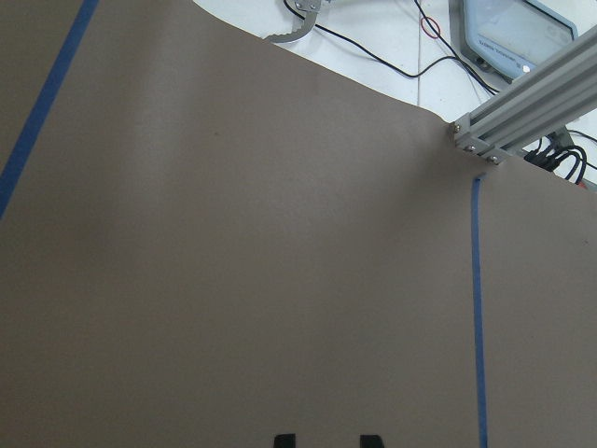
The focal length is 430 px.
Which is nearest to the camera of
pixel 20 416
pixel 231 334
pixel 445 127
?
pixel 20 416

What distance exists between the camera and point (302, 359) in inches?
12.61

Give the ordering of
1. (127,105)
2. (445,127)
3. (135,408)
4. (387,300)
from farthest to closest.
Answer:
(445,127), (387,300), (127,105), (135,408)

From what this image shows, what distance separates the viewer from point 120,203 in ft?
0.985

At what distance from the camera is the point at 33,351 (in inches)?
9.86

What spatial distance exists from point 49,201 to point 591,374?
1.730ft

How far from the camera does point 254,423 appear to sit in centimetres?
29.1

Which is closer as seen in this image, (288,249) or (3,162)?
(3,162)

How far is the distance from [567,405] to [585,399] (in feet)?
0.098

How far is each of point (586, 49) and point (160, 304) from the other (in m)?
0.387

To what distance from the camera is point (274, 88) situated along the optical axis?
39.2cm

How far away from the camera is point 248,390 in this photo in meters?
0.296

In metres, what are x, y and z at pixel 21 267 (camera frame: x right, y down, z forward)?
(-0.168, 0.025, 0.262)

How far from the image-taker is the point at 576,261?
504 millimetres

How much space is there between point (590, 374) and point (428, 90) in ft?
1.408

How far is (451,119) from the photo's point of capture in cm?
65.7

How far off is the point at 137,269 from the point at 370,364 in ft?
0.626

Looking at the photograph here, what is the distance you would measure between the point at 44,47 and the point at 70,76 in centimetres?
2.8

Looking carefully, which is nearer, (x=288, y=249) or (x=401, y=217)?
(x=288, y=249)

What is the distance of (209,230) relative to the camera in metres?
0.322

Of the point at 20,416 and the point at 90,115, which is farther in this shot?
the point at 90,115

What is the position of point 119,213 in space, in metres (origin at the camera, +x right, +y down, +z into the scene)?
(-0.123, -0.009, 0.298)

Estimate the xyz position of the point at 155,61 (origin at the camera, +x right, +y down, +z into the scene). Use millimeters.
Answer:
(-115, -133, 348)
